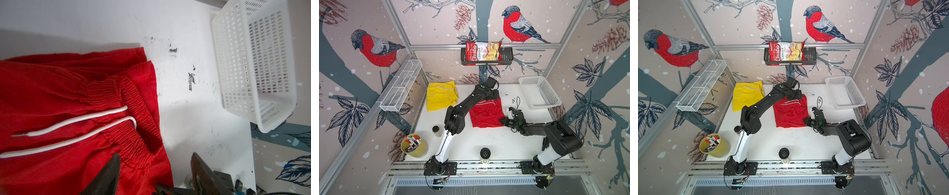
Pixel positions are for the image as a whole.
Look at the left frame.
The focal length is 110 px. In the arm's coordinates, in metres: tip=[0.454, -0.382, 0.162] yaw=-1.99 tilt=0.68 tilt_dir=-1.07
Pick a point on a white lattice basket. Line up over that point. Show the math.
White lattice basket: at (252, 67)
Where the gripper would land: (127, 130)
Offset right in the picture: about 0.262 m
Offset up in the picture: about 0.117 m
Picture right, in the arm's axes = (cos(yaw), sin(yaw)) = (cos(-1.99), sin(-1.99)) = (-0.407, -0.913)
Picture up, in the arm's axes = (-sin(yaw), cos(yaw)) = (0.913, -0.407)
Move = offset right * picture right + offset up * picture up = 0.262 * (-0.407, -0.913) + 0.117 * (0.913, -0.407) = (0.000, -0.287) m
New position = tip + move = (0.454, -0.382) + (0.000, -0.287) = (0.454, -0.669) m
Distance to move = sqrt(0.000^2 + (-0.287)^2) = 0.287 m
Already lined up (within 0.02 m)? 0.287 >= 0.02, so no
